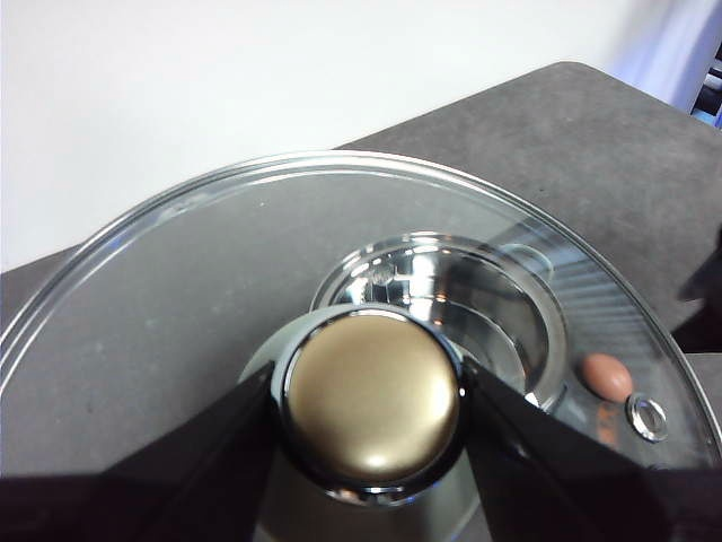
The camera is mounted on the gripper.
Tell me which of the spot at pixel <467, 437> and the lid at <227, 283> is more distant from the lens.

That's the lid at <227, 283>.

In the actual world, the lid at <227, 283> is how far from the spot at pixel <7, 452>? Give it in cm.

Around 26.8 cm, point to point.

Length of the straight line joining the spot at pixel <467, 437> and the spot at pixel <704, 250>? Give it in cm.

It's about 73.4 cm.

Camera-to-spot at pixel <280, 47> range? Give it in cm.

I'd estimate 72.9 cm.

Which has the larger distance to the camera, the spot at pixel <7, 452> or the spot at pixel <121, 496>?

The spot at pixel <7, 452> is the more distant one.

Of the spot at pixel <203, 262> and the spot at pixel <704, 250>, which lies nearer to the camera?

The spot at pixel <203, 262>.

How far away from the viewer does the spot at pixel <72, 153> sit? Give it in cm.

It's about 66.1 cm away.

